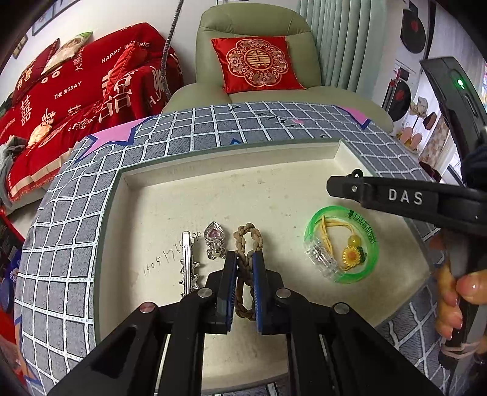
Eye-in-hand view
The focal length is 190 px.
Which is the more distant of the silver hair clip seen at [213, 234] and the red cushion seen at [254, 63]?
That's the red cushion.
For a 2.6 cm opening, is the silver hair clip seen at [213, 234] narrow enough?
Yes.
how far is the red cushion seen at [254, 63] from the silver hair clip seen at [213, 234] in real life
~90.5 cm
